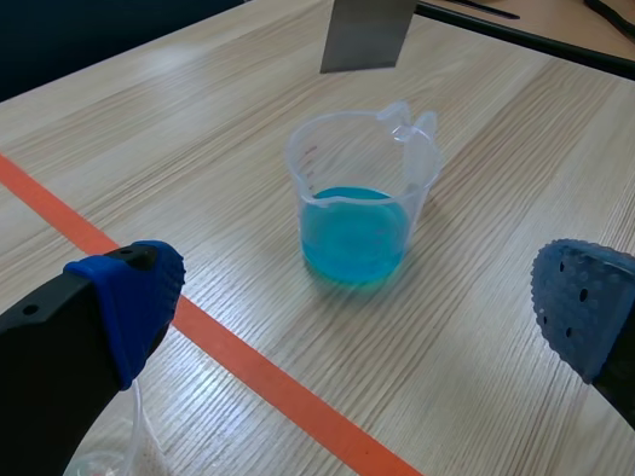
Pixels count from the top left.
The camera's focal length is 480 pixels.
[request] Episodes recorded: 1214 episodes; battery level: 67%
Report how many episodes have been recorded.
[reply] 1214 episodes
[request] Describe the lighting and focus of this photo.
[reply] The scene is evenly and fairly brightly lit, and most of it is reasonably clear.
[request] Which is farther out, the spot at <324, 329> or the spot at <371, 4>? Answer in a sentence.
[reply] The more distant is the spot at <324, 329>.
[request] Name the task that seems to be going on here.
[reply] Probably picking up or pouring a cup of liquid.
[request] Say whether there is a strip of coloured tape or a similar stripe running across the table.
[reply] Yes, there is.
